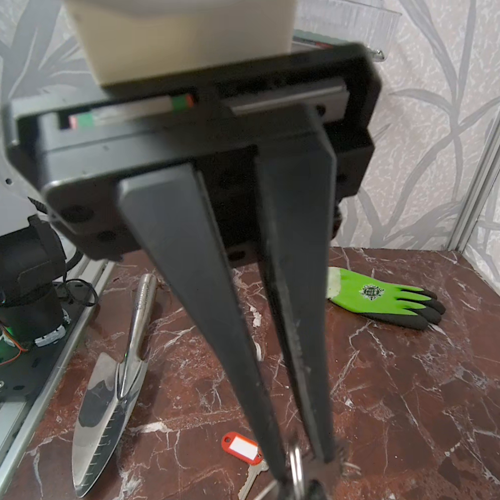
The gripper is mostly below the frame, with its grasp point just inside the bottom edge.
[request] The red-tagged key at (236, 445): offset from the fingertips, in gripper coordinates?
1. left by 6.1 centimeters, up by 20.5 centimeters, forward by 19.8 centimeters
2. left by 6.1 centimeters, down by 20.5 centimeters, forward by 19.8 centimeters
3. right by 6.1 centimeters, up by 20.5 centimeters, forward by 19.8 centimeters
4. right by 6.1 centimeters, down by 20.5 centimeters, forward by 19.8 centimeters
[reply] 2
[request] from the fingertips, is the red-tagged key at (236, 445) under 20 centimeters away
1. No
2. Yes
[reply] 1
